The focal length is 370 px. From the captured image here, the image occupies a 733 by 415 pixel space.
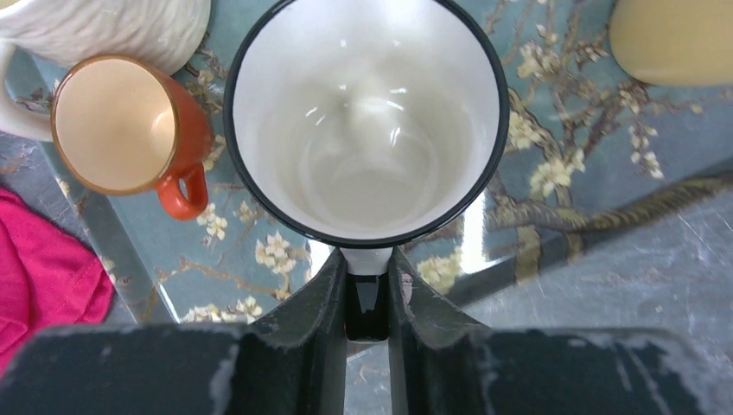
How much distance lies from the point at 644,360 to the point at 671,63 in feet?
0.619

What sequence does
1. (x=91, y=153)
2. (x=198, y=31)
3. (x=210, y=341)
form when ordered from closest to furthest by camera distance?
(x=210, y=341), (x=91, y=153), (x=198, y=31)

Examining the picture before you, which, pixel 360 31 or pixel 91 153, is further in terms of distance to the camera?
pixel 91 153

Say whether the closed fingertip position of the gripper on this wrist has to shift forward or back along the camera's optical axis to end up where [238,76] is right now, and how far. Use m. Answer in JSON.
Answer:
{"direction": "back", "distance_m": 0.036}

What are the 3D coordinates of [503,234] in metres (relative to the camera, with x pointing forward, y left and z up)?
(0.219, -0.077, -0.015)

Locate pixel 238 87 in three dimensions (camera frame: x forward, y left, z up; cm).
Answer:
(11.4, 4.1, 3.7)

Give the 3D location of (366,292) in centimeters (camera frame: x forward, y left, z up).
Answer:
(12.4, 0.2, -2.8)

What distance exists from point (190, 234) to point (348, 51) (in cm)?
16.1

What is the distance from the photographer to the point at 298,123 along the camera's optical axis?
14.3 centimetres

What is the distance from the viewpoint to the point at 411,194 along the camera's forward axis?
143 mm

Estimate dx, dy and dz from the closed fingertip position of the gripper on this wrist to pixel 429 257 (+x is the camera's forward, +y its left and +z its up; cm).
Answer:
(7.4, -3.6, -1.0)

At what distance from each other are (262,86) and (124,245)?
0.175 m

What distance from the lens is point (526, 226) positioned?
8.56 inches

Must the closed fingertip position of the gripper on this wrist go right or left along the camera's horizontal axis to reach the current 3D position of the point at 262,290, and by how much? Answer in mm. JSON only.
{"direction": "left", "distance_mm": 66}

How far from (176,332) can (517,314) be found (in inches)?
8.94

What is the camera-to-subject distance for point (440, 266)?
22.3 cm

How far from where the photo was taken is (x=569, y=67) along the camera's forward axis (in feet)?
0.673

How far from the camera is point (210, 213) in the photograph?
22.9cm

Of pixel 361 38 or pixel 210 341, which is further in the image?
pixel 361 38

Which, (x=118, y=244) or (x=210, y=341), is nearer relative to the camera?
(x=210, y=341)

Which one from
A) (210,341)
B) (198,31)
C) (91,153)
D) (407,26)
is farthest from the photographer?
(198,31)

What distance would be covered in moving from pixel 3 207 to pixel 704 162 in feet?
1.396

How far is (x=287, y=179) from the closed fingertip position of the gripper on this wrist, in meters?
0.043

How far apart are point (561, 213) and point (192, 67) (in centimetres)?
23.3

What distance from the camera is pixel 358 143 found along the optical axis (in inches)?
5.97

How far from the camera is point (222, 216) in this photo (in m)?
0.229

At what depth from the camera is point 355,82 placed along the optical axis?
0.143 m
